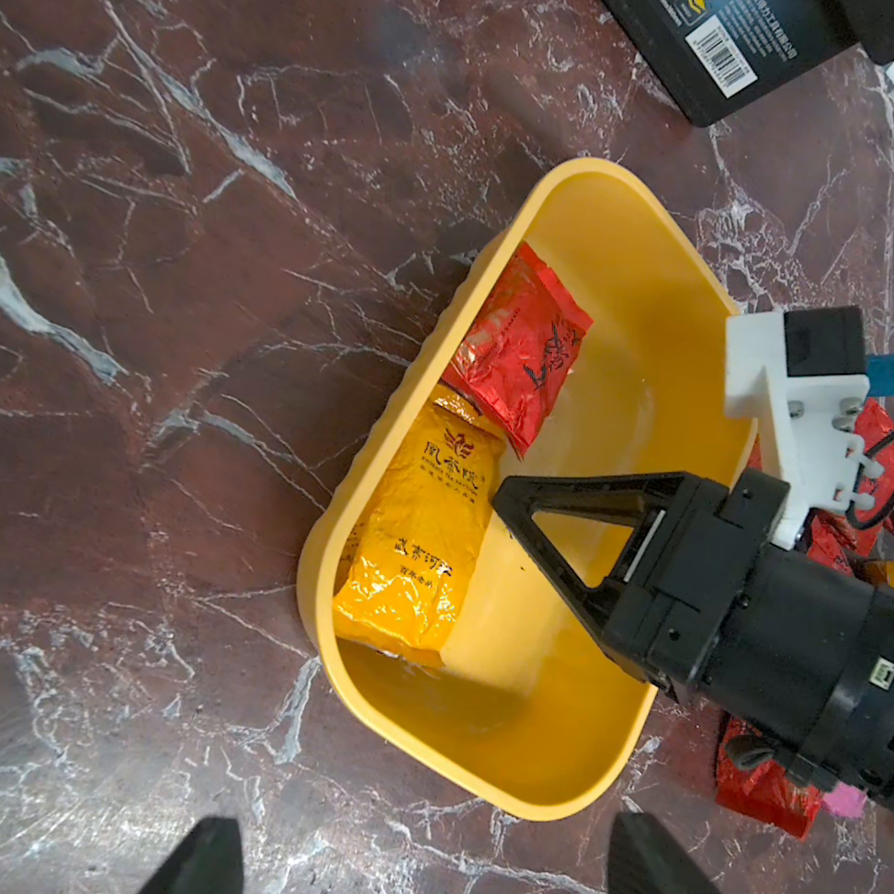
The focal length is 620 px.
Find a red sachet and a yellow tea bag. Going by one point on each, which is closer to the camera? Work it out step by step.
Red sachet: at (520, 345), depth ≈ 28.0 cm
Yellow tea bag: at (410, 551), depth ≈ 24.1 cm
Depths: 24.1 < 28.0
Answer: yellow tea bag
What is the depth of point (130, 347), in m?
0.23
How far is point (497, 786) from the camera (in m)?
0.23
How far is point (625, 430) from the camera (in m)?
0.35
